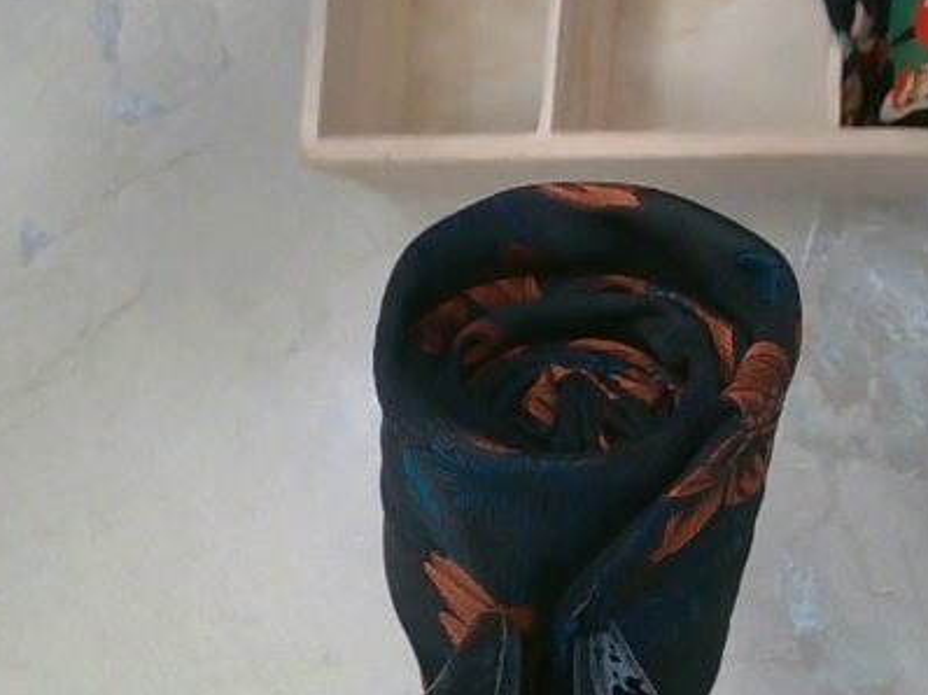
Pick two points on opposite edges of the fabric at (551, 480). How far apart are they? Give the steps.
Physical size: about 5.5 cm
Edge pixels: (383, 438), (752, 530)
Size in pixels = sqrt((752 - 383)^2 + (530 - 438)^2) = 380 px
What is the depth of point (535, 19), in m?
0.34
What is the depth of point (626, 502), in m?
0.14
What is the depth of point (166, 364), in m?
0.38
